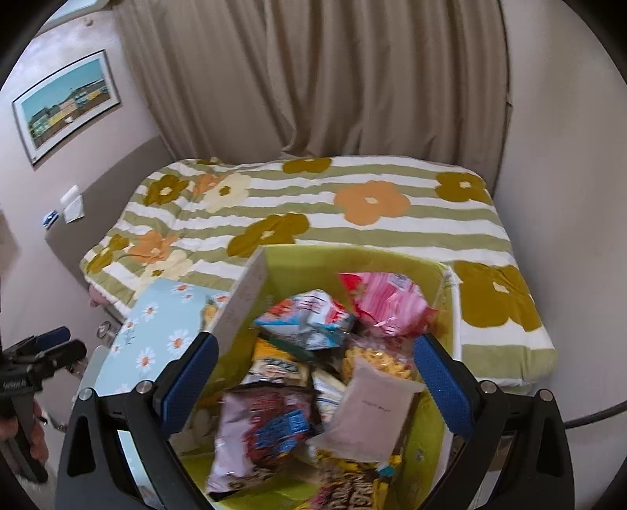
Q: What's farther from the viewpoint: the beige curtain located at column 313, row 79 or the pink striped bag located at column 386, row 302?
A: The beige curtain sits farther back.
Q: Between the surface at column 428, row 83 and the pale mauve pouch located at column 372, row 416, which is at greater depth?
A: Looks like the surface at column 428, row 83.
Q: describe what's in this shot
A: A gripper with blue pads is over an open yellow-green box of snack bags, with a flower-patterned bed and a beige curtain behind it.
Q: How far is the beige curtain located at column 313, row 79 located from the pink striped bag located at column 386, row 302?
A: My estimate is 122.0 cm.
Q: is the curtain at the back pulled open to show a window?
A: No, the curtain is drawn closed.
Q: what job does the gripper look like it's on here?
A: picking snack bags from a box
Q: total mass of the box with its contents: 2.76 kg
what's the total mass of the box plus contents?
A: The box and its contents are 2.76 kg in total.
